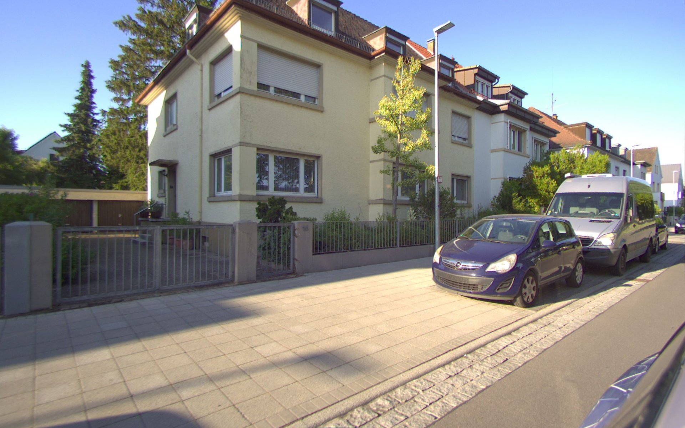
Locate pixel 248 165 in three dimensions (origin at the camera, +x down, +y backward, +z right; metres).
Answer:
(-1.25, -10.38, -2.62)

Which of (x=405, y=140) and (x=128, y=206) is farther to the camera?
(x=128, y=206)

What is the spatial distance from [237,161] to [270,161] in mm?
1135

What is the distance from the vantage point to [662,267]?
1007 centimetres

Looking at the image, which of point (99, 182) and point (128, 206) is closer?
point (128, 206)

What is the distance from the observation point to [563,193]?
10401mm

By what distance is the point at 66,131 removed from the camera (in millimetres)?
36023

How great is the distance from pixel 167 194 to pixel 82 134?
95.8 feet

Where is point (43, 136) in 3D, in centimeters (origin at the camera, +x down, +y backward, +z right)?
(-973, -4883, -4057)

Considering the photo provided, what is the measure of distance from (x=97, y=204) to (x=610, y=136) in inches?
1929

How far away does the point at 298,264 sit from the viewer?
7890mm

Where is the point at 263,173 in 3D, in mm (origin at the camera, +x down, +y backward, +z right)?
(-1115, -11354, -2378)

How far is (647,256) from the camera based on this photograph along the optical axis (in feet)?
36.6

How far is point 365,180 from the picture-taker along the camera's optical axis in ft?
44.2

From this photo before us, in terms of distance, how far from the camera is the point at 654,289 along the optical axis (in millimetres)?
7127

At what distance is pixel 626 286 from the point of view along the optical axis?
7468 mm

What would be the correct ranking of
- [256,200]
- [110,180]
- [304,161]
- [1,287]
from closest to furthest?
[1,287] → [256,200] → [304,161] → [110,180]

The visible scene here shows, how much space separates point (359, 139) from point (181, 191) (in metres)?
7.45

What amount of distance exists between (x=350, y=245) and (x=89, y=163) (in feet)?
125

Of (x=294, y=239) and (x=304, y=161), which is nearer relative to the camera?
(x=294, y=239)

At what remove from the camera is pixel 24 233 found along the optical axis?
193 inches

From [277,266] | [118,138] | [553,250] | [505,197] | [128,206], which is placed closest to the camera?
[553,250]

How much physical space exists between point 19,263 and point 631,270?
12937 millimetres
